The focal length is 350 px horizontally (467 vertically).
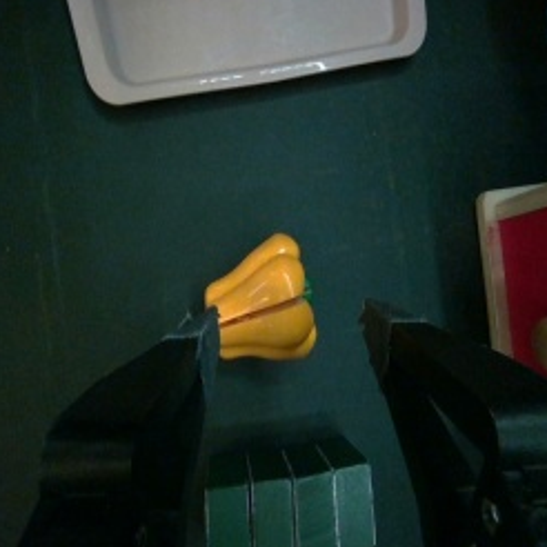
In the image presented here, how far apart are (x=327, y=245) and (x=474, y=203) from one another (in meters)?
0.117

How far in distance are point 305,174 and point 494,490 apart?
0.186 meters

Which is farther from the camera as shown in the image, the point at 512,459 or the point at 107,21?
the point at 107,21

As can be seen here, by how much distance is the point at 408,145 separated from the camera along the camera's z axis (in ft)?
0.818

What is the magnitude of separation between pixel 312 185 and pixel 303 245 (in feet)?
0.102

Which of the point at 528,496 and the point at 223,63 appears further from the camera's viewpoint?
the point at 223,63

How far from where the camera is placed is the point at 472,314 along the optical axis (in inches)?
9.88

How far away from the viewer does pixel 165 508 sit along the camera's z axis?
0.100m

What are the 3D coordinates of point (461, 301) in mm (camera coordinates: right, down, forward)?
(135, 15, 249)

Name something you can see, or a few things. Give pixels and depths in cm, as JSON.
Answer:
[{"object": "squash", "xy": [265, 299], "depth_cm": 19.4}, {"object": "black table", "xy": [123, 239], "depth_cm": 21.3}, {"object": "green-sided block", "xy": [290, 510], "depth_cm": 18.7}, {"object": "pink tray", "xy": [245, 38], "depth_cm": 23.3}]

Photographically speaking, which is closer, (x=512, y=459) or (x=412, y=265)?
(x=512, y=459)

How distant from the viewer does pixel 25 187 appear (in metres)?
0.206

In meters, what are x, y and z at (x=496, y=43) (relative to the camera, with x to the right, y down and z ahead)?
(0.178, -0.137, 0.274)

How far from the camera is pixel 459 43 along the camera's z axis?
26.7cm

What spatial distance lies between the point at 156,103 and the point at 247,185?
7.1cm

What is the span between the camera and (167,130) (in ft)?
0.734

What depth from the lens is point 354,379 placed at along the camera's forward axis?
237 mm

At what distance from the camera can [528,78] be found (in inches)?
10.96
